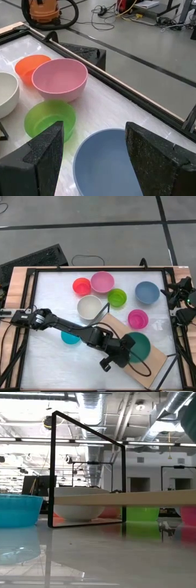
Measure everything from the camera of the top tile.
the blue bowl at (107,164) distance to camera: 13.6 in.
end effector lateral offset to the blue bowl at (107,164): Right by 1.7 in.
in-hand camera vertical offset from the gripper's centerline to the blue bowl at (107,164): Down by 7.2 in.
